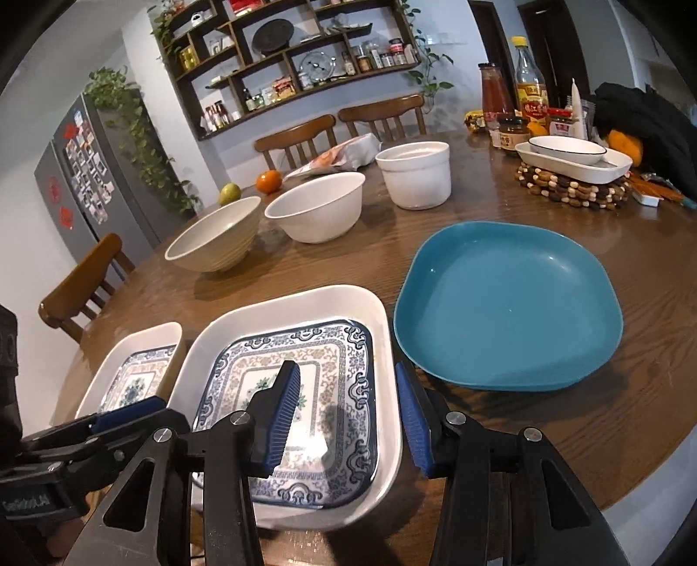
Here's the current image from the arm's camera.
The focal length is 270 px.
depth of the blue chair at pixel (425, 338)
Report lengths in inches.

I can't answer that: there isn't a blue chair in the photo.

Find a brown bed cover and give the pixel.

This photo doesn't show any brown bed cover.

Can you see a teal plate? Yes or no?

Yes

